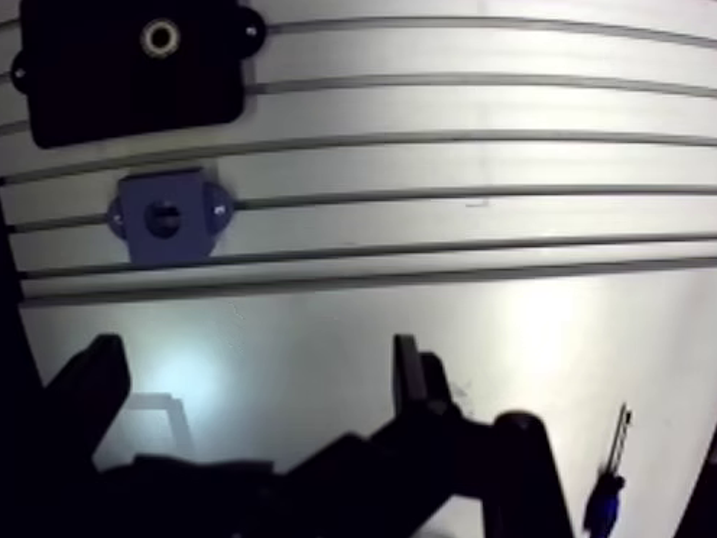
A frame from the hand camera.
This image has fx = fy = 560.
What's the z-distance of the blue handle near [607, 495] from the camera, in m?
The camera is 0.579 m from the blue handle near [607, 495].
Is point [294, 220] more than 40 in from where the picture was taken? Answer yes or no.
no
